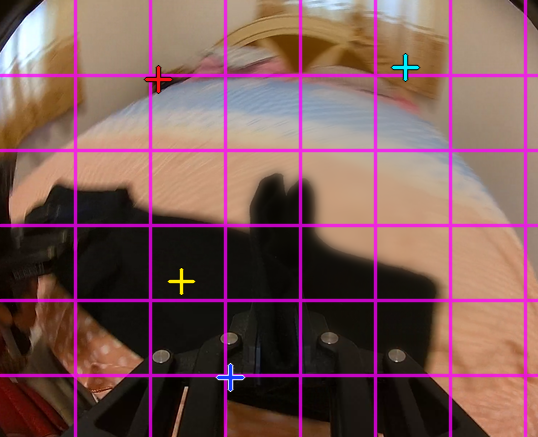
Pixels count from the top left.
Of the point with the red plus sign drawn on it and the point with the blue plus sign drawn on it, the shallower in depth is the point with the blue plus sign drawn on it.
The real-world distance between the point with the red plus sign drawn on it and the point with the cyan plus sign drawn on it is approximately 1961 mm.
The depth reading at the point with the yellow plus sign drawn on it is 181 mm.
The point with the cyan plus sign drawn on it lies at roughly 1157 mm from the camera.
